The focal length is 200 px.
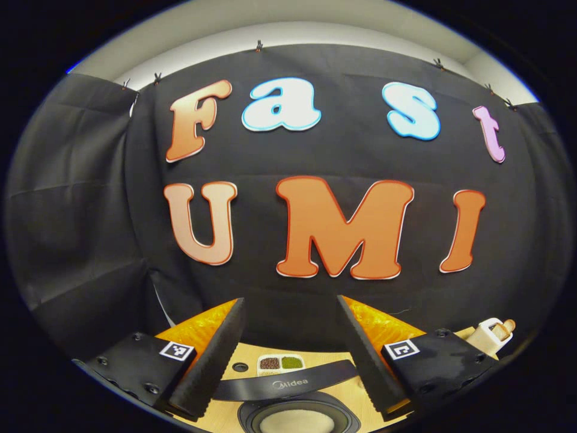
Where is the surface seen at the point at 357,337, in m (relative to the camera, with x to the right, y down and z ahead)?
(0.041, 0.080, 0.087)

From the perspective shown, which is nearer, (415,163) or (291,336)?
(415,163)

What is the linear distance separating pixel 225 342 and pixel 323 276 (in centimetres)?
47.2

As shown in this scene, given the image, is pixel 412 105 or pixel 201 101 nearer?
pixel 412 105

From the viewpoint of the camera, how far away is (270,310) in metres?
0.586

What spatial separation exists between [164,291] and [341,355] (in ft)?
2.776

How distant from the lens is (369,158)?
0.460m

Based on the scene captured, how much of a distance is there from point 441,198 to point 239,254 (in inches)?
25.59

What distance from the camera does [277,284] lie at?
1.841 feet

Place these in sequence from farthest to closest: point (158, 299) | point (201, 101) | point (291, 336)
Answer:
point (158, 299) → point (291, 336) → point (201, 101)

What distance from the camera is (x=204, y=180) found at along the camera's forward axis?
1.824ft

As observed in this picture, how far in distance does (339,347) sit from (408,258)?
0.463 meters

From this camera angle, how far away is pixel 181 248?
650mm

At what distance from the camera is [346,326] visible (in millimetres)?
109

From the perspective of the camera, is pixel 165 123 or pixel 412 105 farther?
pixel 165 123

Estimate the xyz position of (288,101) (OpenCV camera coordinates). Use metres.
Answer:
(-0.001, -0.390, 0.481)

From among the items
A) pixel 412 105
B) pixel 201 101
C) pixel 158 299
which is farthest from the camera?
pixel 158 299

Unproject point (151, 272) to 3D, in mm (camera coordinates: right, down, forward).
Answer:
(-643, 295, 695)

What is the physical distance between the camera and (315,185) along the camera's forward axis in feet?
1.606

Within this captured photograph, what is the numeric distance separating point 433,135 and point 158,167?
0.981 meters

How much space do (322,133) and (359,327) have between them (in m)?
0.512

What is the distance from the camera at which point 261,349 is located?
1.901 feet

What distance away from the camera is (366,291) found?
20.01 inches
